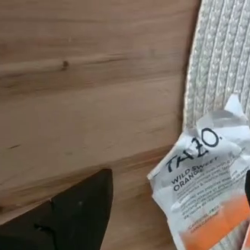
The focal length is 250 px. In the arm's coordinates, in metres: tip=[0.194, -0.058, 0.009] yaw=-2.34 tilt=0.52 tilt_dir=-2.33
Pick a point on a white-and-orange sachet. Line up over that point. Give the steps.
White-and-orange sachet: at (202, 187)
Where the gripper would land: (177, 176)
Gap right in the picture ≈ 0.014 m
Gap up in the picture ≈ -0.009 m
Picture right, in the arm's axes = (cos(yaw), sin(yaw)) = (cos(-2.34), sin(-2.34)) = (-0.696, -0.718)
Picture up, in the arm's axes = (-sin(yaw), cos(yaw)) = (0.718, -0.696)
Move = gap right × picture right + gap up × picture up = 0.014 × (-0.696, -0.718) + (-0.009) × (0.718, -0.696) = (-0.016, -0.004) m
Goal = tip + move = (0.194, -0.058) + (-0.016, -0.004) = (0.178, -0.062) m
Length of the move = √((-0.016)² + (-0.004)²) = 0.016 m
Already lined up (within 0.02 m)? 0.016 < 0.02, so yes
